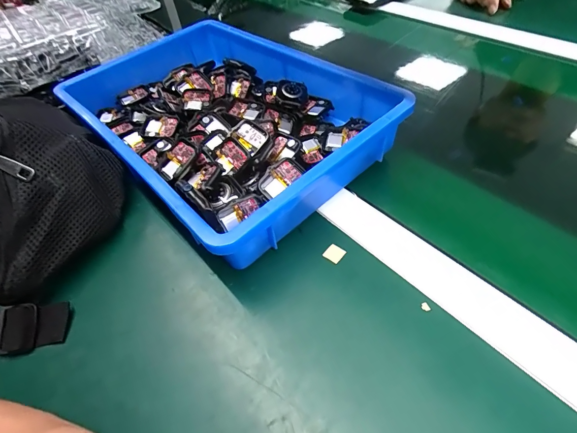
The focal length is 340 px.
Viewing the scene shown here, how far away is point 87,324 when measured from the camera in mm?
282

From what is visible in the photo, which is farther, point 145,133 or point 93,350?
point 145,133

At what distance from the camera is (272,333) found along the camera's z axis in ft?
0.857

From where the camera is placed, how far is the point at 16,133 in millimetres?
290

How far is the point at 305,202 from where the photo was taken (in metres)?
0.301

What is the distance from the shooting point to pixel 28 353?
270 millimetres

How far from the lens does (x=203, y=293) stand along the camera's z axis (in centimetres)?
28.8

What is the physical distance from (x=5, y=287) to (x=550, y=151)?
1.181m

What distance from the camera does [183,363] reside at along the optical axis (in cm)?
25.3

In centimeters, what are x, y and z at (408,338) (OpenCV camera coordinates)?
(8.9, 9.0, 24.8)

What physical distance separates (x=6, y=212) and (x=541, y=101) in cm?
114.5

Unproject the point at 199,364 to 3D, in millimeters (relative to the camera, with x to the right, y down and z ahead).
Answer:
(-67, 110, 251)

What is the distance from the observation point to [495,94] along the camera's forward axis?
3.189 ft

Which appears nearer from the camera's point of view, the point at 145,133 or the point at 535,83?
the point at 145,133

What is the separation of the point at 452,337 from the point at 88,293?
29.9cm

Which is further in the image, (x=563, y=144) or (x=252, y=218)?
(x=563, y=144)

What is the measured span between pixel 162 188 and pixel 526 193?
1.058 metres

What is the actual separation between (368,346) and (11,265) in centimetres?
28.8

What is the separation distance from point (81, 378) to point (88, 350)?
0.067ft

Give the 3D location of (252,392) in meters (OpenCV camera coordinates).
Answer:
(-0.025, 0.123, 0.235)

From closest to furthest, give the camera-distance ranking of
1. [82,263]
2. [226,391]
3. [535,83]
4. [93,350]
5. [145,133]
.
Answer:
[226,391]
[93,350]
[82,263]
[145,133]
[535,83]

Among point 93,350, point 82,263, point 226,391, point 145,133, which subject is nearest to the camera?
point 226,391

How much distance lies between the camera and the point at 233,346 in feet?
0.841
